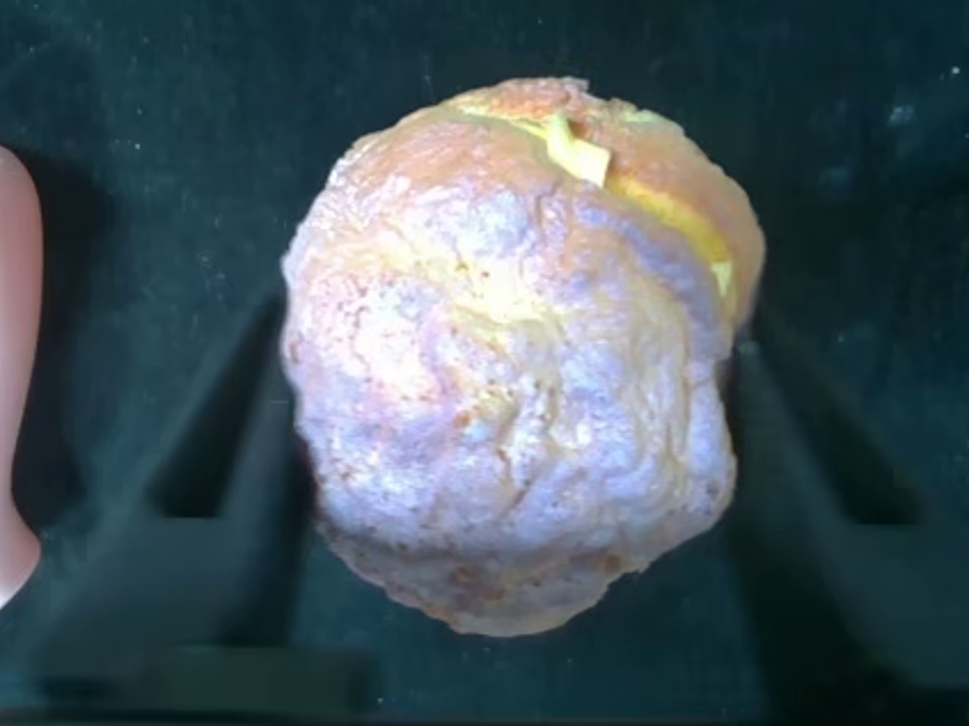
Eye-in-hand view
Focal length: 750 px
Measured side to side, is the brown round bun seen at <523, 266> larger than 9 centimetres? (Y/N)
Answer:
N
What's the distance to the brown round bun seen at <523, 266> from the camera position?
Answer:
9.0 centimetres
